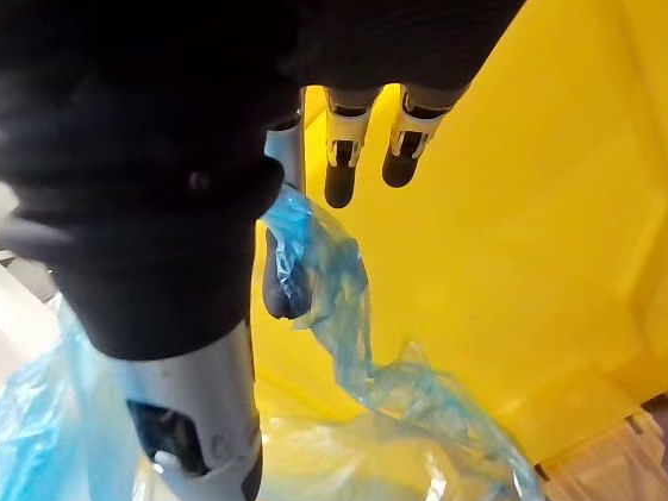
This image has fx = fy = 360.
**Question:** The bag at pixel (341, 270) is how far from the camera?
**Answer:** 0.132 metres.

**Question:** Which is nearer to the camera, would you say: the point at (245, 334) or the point at (386, 82)?
**Answer:** The point at (245, 334).

**Question:** How far from the point at (245, 334) is the bag at pixel (341, 270)?
**Answer:** 0.072 metres.

**Question:** Estimate the true distance between the point at (388, 42) and the point at (386, 82).
**Answer:** 0.014 metres.

**Question:** Straight-line distance, the point at (329, 101) to the point at (224, 395)?
**Answer:** 0.090 metres.

